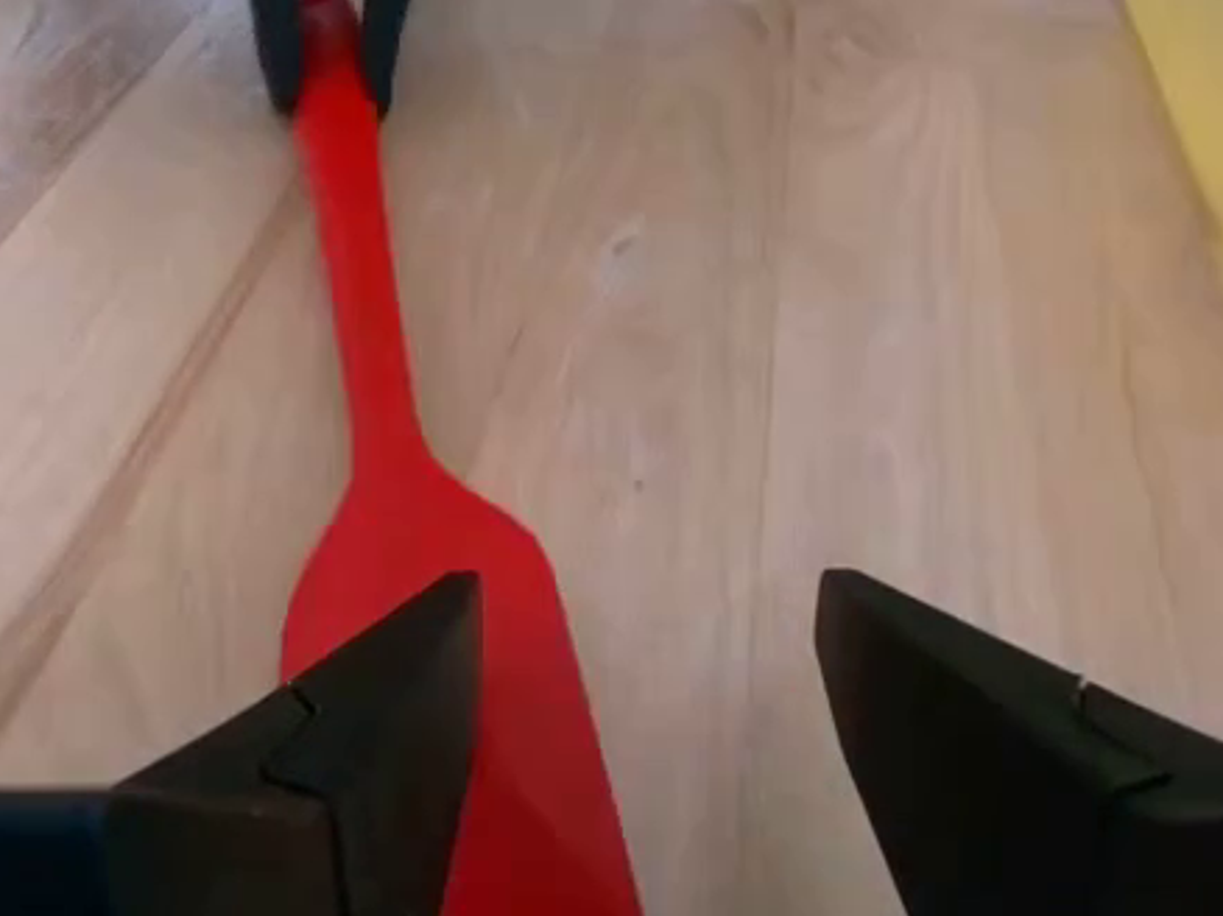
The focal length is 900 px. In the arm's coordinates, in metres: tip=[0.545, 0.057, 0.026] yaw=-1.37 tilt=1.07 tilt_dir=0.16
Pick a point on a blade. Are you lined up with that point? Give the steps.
Blade: pixel (523, 741)
Where the gripper would land if lowered straight down: (624, 673)
Error right in the image: about -0.013 m
Error up in the image: about -0.011 m
Image right, in the arm's axes = (cos(yaw), sin(yaw)) = (cos(-1.37), sin(-1.37)) = (0.199, -0.980)
Image up, in the arm's axes = (-sin(yaw), cos(yaw)) = (0.980, 0.199)
Move = error right * image right + error up * image up = -0.013 * (0.199, -0.980) + (-0.011) * (0.980, 0.199) = (-0.013, 0.011) m
Goal = tip + move = (0.545, 0.057) + (-0.013, 0.011) = (0.532, 0.068) m
Length of the move = sqrt((-0.013)^2 + 0.011^2) = 0.017 m
Lined up (within 0.02 m)? 0.017 < 0.02, so yes
